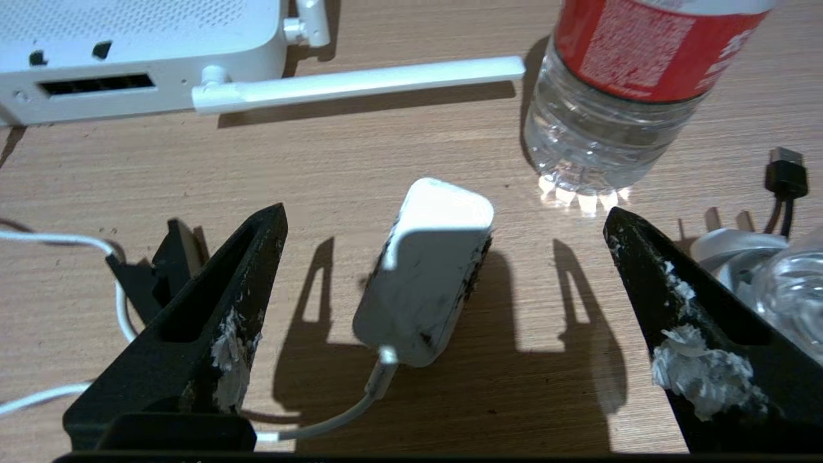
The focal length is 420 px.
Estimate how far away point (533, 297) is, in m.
0.172
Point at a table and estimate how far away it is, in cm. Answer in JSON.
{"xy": [359, 167], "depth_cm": 20.6}
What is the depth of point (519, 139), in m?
0.215
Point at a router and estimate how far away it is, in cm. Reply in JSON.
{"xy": [128, 58], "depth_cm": 19.7}
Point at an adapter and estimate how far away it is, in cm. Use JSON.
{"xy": [427, 276], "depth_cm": 12.4}
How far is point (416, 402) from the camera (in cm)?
15.2
